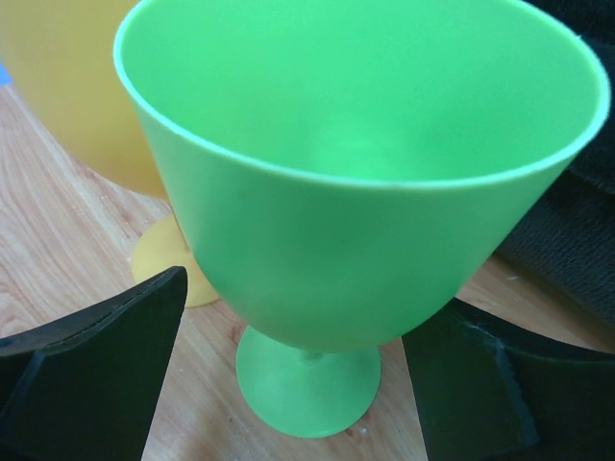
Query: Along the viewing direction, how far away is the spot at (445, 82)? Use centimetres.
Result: 9.8
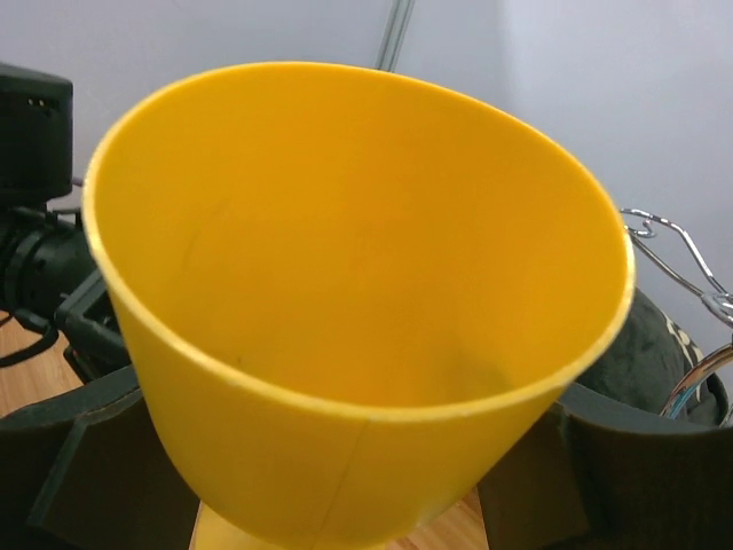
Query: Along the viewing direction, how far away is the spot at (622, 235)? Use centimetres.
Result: 7.0
